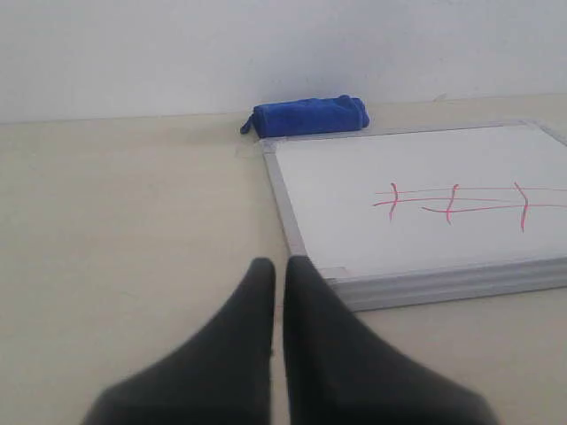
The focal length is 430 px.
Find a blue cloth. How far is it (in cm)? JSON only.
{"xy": [309, 116], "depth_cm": 59.1}
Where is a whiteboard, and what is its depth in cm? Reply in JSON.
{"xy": [425, 199], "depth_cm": 47.2}
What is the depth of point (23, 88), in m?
0.62
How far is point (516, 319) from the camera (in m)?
0.34
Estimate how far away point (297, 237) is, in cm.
41.5
